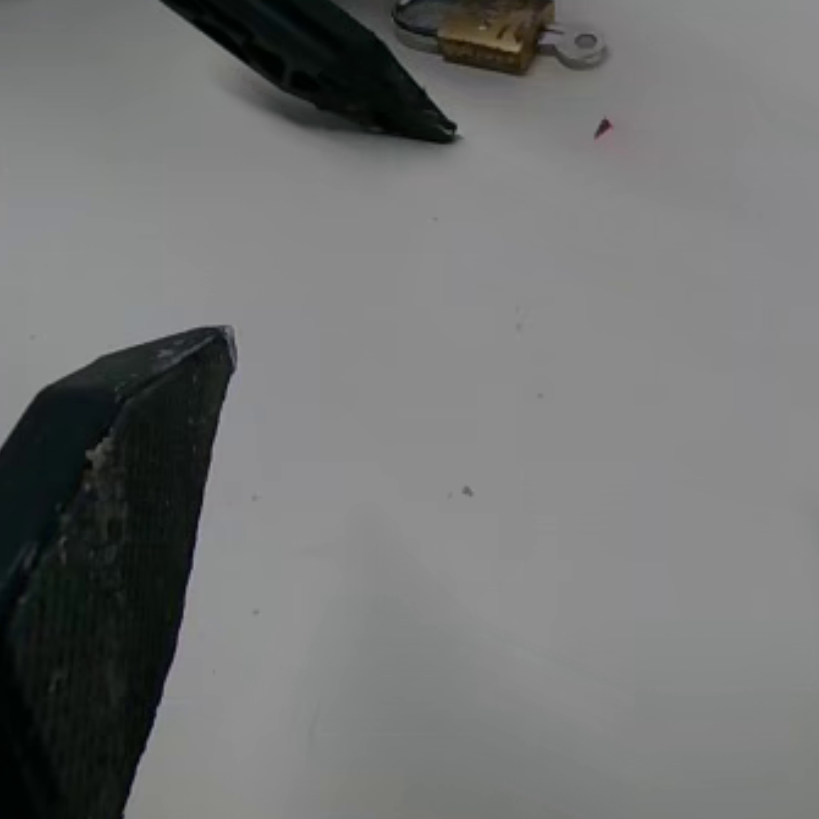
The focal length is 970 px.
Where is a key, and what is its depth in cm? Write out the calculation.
Location: (480, 28)
Edges: (394, 11), (606, 49)
Span in pixels = √((606 − 394)² + (49 − 11)²) = 215 px
Actual span ≈ 5.9 cm
Depth = focal length × actual span / span in pixels = 970 × 5.9 / 215 = 26.6 cm
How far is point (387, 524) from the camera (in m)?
0.169
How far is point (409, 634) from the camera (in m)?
0.151
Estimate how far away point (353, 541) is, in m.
0.166
